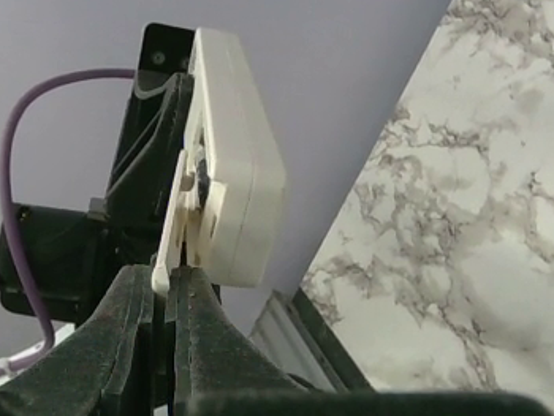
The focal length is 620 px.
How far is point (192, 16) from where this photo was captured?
67.1 centimetres

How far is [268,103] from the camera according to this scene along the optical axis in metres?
0.725

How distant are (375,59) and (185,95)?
1.780 feet

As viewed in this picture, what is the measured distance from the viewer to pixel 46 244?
1.157 feet

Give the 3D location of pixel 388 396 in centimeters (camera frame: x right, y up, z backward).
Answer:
(0.6, -1.0, -3.6)

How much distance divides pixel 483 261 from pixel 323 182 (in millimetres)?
298

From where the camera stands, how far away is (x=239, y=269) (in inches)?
6.25

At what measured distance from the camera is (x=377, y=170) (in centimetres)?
69.4

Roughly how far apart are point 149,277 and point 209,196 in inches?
1.25

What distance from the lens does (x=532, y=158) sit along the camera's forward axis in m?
0.498

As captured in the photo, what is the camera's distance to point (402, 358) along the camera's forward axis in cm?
53.9

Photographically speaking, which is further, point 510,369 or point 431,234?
point 431,234

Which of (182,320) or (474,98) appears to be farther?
(474,98)

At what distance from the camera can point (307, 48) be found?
0.716 meters

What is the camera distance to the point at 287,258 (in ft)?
2.604

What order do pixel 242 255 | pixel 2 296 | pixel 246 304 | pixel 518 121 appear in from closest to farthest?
pixel 242 255
pixel 2 296
pixel 518 121
pixel 246 304

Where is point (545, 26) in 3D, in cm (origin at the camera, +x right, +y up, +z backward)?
(22.1, 15.1, -54.5)

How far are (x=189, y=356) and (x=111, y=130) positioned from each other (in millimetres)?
629

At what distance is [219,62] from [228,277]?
9.7 centimetres

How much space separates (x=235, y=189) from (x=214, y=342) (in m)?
0.058

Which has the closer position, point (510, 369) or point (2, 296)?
point (2, 296)

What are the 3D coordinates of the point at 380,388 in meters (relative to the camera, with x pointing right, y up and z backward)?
(0.087, -0.154, -0.549)

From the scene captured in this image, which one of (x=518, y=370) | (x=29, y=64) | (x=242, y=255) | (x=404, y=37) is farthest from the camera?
(x=404, y=37)
